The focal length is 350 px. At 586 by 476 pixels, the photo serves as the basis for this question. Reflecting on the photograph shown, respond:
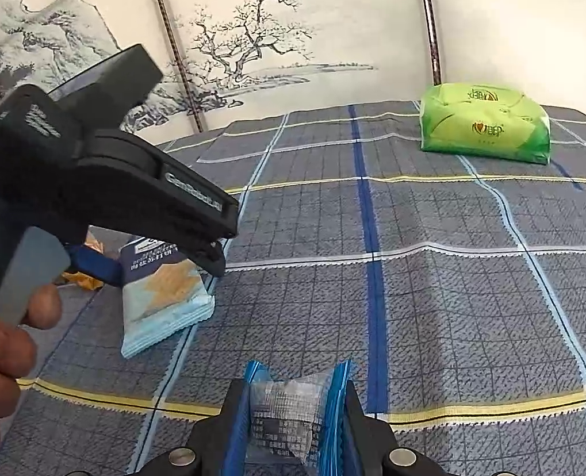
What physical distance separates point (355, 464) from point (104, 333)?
0.639 ft

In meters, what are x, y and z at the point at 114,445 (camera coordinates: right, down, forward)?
(-0.089, 0.098, 0.134)

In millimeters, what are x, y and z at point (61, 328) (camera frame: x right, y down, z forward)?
(-175, 61, 219)

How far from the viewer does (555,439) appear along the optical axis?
0.313 feet

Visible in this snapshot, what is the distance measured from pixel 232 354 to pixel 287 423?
8.0 centimetres

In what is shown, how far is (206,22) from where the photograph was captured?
0.601 m

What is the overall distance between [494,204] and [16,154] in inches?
11.22

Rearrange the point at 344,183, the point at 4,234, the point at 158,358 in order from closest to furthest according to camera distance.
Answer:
the point at 4,234
the point at 158,358
the point at 344,183

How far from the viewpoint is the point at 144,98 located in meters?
0.157

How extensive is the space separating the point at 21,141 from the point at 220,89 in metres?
0.665

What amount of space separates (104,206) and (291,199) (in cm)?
18.8

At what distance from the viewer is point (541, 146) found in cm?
27.6

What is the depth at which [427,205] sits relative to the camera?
0.253 metres

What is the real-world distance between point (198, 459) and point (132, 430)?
0.324 feet

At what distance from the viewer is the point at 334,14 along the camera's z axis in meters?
0.567

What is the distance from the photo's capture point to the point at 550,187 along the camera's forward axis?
0.252m

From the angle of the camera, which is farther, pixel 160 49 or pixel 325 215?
pixel 160 49

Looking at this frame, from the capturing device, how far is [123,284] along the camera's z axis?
0.220 m

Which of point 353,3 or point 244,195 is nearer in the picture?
point 244,195

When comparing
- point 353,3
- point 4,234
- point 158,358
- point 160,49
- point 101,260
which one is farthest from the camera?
point 160,49

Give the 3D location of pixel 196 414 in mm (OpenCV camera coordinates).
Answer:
(-45, 80, 143)

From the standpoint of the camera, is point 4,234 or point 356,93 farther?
point 356,93

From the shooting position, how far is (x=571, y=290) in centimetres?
15.6
